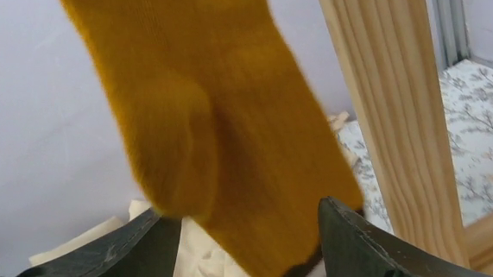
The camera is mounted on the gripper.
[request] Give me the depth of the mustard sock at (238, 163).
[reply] 152 mm.
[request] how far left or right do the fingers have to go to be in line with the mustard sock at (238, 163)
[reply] 4 mm left.
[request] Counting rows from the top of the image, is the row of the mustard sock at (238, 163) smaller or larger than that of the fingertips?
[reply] Smaller.
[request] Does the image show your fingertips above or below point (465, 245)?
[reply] Above.
